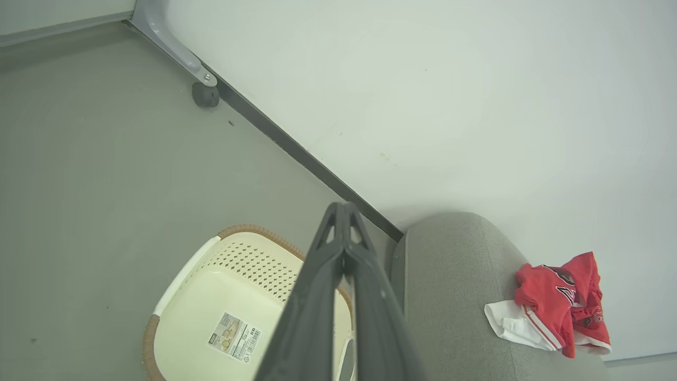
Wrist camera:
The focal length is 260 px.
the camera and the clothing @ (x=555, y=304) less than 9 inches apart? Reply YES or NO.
NO
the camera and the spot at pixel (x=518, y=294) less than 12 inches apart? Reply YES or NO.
NO
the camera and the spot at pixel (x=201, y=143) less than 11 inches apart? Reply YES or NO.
NO
